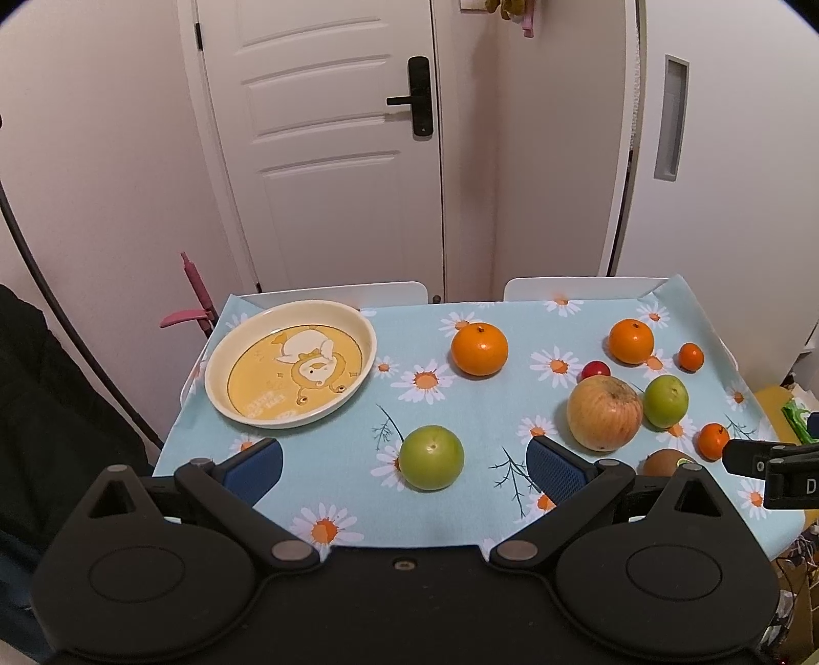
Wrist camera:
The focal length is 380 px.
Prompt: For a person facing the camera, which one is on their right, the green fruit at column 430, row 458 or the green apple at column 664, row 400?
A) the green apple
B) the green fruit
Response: B

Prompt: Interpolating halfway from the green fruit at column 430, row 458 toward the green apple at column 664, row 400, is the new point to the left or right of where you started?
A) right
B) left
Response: A

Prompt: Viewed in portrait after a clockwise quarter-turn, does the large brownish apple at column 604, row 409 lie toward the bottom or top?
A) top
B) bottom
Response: B

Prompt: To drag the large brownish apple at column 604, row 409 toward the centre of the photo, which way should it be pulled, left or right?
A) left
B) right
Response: A

